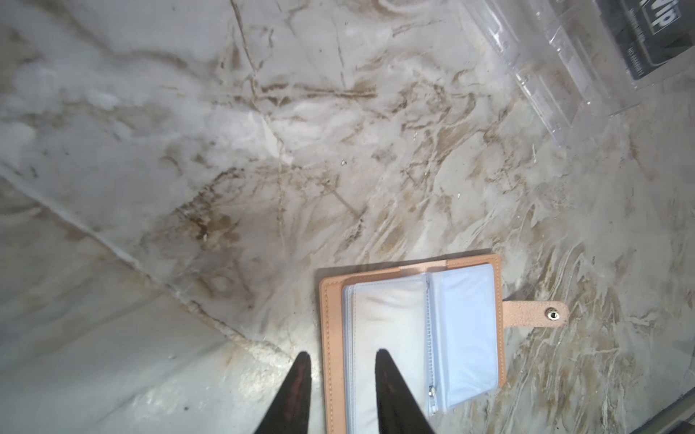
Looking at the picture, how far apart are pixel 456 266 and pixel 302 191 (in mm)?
130

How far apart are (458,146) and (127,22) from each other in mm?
212

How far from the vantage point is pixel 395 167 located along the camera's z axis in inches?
6.74

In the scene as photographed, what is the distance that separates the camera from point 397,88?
0.174 m

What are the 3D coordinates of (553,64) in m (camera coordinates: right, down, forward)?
(0.206, -0.148, 0.239)

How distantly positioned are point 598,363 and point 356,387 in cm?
29.6

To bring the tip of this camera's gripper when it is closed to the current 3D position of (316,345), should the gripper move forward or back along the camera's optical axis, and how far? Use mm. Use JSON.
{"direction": "forward", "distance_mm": 53}

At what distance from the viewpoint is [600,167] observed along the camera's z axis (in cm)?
27.8

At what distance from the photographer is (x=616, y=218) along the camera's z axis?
29.0 cm

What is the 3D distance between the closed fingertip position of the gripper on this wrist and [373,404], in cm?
9.0

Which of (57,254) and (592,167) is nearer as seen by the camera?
(57,254)

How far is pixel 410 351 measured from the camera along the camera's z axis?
167mm

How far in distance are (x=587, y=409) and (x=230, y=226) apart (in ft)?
1.269

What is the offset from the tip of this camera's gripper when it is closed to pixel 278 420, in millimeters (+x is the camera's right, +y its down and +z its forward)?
(-17, -3, -32)

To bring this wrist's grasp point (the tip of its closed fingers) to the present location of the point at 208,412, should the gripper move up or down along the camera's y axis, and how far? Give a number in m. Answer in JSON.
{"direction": "down", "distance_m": 0.039}

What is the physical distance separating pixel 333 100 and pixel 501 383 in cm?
24.4

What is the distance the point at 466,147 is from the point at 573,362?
23.9 centimetres

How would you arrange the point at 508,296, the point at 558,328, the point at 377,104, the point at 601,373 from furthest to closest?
the point at 601,373
the point at 558,328
the point at 508,296
the point at 377,104

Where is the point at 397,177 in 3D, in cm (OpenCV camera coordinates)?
(3.8, -3.2, 17.2)

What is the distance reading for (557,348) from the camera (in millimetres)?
239

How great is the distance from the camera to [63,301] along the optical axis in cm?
10.5

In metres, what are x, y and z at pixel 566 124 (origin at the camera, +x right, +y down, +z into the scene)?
(0.226, -0.096, 0.246)

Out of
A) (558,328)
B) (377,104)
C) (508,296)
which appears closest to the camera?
(377,104)

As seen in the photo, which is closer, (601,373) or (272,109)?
(272,109)

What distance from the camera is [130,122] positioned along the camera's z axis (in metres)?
0.115

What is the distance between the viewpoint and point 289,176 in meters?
0.143

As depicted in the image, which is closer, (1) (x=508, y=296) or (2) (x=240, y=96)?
(2) (x=240, y=96)
